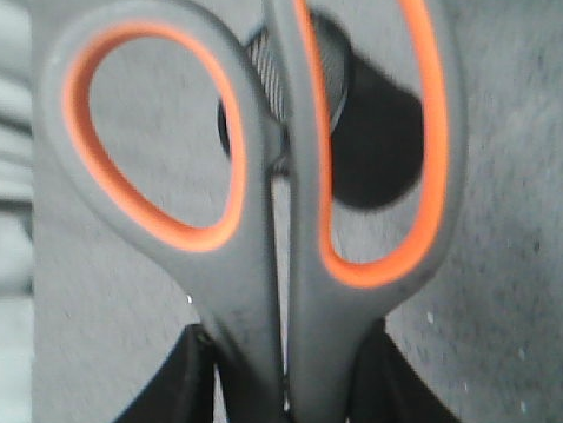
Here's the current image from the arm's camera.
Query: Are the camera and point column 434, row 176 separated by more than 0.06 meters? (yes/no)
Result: yes
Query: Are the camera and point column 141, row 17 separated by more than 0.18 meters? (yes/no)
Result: no
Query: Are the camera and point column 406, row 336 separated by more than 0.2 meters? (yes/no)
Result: yes
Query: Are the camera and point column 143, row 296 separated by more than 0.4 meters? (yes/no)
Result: yes
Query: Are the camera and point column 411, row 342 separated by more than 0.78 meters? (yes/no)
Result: no
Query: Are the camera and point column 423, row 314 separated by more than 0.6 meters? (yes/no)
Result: no
